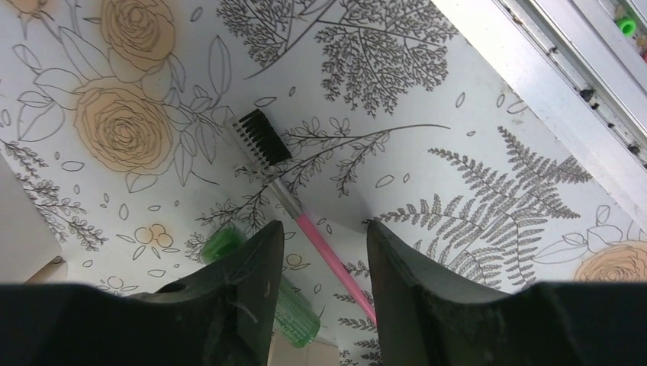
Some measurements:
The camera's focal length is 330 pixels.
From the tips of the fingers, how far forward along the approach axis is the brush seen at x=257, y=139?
0.017 m
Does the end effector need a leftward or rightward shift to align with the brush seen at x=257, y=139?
left
